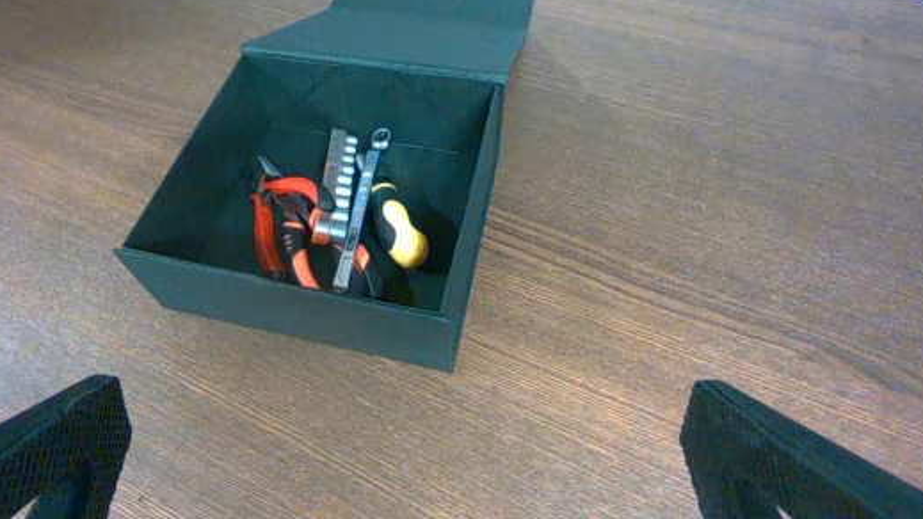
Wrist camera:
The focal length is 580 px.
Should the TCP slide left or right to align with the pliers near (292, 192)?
Left

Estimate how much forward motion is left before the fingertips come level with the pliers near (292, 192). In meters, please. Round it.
Approximately 0.31m

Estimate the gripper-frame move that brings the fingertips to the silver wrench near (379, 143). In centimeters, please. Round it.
Left: 2cm, then down: 7cm, then forward: 35cm

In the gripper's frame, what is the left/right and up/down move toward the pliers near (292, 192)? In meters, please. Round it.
Left: 0.08m, then down: 0.10m

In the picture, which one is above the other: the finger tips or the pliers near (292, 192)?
The pliers near (292, 192)

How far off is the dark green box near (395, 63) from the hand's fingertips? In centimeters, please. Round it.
Approximately 34cm

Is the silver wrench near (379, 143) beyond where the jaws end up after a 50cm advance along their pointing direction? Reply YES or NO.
NO

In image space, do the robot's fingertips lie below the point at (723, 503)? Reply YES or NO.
NO

